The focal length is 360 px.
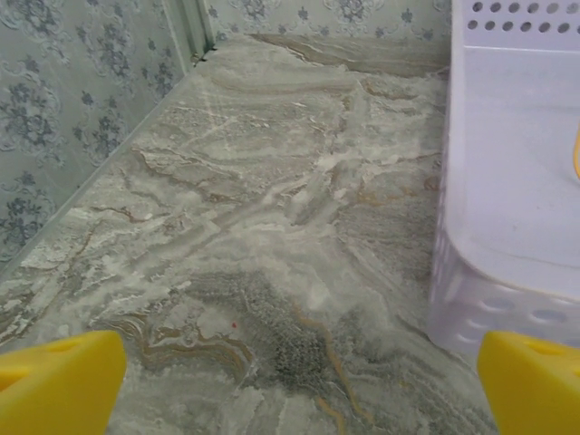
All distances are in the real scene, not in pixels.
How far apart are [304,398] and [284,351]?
23 mm

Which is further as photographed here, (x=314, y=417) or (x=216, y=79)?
(x=216, y=79)

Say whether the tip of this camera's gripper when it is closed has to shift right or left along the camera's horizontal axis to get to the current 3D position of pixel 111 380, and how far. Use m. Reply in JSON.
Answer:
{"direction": "left", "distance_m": 0.048}

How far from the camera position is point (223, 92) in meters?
0.332

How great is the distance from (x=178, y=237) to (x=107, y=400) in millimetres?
136

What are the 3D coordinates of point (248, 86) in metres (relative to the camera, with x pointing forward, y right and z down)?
(0.336, -0.043, -0.125)

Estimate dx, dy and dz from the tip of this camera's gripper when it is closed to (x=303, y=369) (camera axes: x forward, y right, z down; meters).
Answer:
(0.067, 0.003, 0.033)

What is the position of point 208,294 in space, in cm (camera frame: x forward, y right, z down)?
(18.9, -4.6, 4.0)

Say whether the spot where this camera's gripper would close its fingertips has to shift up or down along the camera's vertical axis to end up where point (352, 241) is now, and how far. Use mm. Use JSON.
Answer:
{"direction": "up", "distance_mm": 22}

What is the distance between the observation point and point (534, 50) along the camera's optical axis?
0.316 m

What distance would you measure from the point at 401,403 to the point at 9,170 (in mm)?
307

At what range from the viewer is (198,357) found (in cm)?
16.7

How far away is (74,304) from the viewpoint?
0.627ft

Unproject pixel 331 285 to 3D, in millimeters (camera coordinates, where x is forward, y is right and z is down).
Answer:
(187, 19, 36)

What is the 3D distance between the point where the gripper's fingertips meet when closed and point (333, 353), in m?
0.077

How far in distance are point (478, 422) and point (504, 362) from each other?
7.8cm

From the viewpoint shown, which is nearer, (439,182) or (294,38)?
(439,182)

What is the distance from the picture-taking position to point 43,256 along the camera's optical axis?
0.707ft

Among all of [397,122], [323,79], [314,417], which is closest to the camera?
[314,417]

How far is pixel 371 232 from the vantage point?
208 millimetres

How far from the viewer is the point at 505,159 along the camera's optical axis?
0.769 feet

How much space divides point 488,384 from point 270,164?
0.646 feet

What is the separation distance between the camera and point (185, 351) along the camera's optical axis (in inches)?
6.67

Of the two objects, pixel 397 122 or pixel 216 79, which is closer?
pixel 397 122

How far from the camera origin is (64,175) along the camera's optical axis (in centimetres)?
31.2

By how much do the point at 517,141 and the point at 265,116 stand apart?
0.625ft

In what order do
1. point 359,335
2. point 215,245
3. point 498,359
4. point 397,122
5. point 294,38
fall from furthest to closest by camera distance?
1. point 294,38
2. point 397,122
3. point 215,245
4. point 359,335
5. point 498,359
